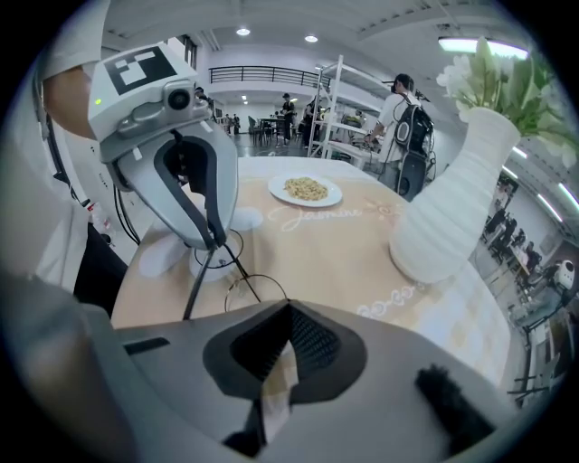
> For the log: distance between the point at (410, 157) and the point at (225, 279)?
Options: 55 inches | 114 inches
55 inches
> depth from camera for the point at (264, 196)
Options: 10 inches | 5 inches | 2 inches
10 inches
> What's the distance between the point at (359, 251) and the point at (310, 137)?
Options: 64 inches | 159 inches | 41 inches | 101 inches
101 inches
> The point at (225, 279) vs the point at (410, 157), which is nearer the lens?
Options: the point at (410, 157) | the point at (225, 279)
the point at (225, 279)
